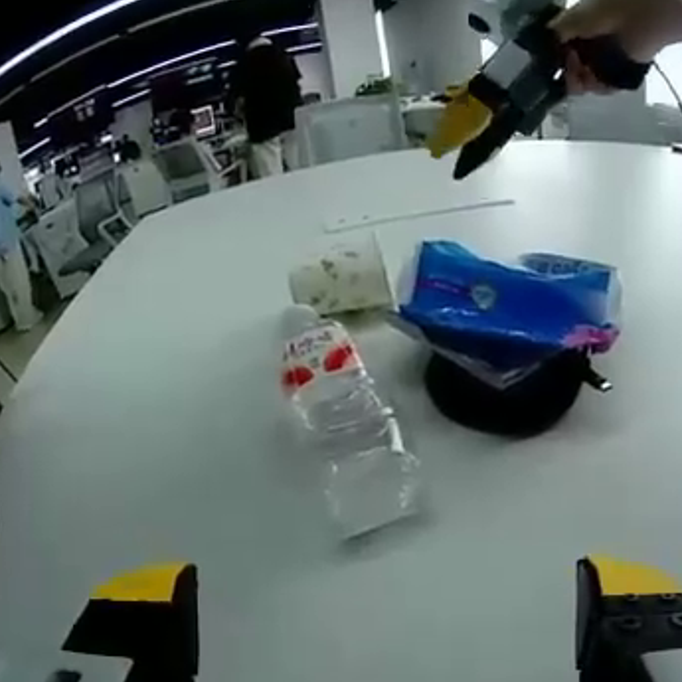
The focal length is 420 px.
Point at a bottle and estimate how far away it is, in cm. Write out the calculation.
Location: (348, 426)
Edges: (301, 429), (382, 399)
Apparent size = √((382 - 301)² + (429 - 399)²) = 86 px
True size ≈ 4.4 cm
Distance = focal length · true size / apparent size = 420 · 4.4 / 86 = 21.5 cm
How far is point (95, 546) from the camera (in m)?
0.206
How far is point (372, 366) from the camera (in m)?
0.309
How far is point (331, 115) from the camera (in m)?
1.451
